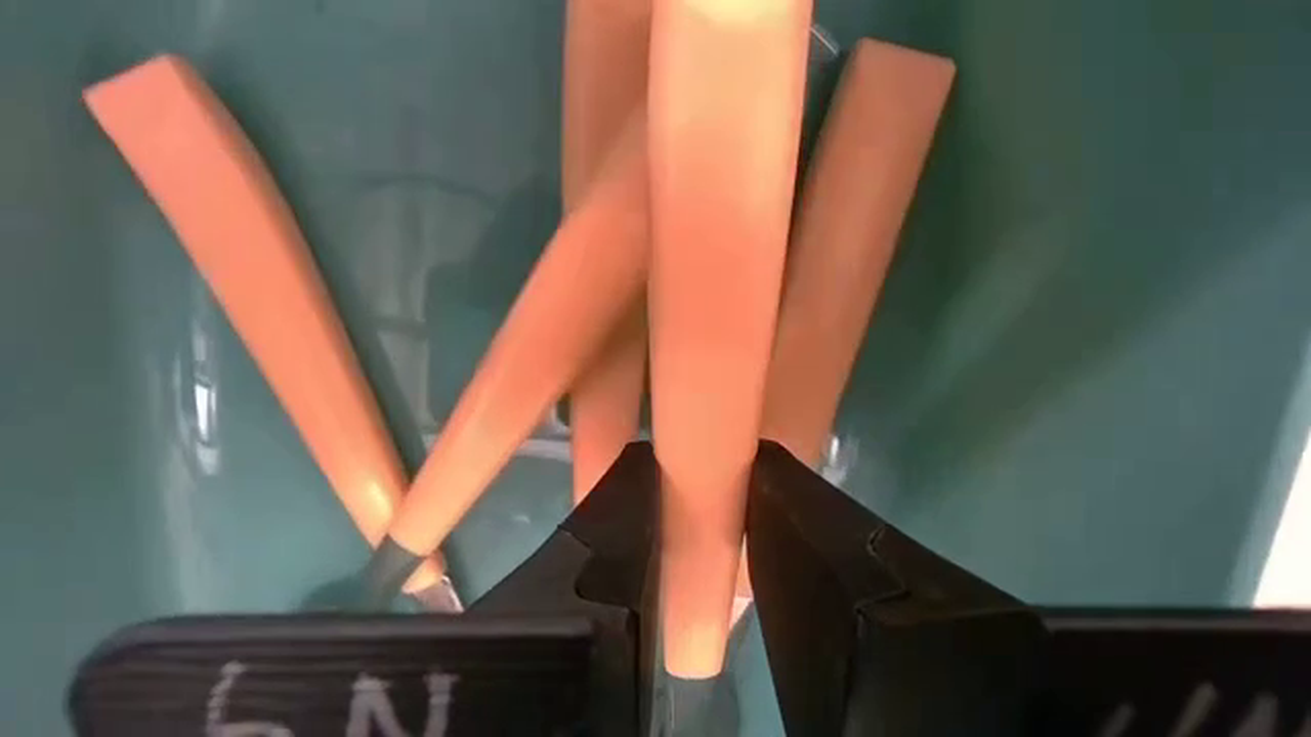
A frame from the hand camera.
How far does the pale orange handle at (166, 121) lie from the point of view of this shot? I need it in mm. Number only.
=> 114
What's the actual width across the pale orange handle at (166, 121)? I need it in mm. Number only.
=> 18
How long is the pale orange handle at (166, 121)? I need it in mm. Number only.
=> 88
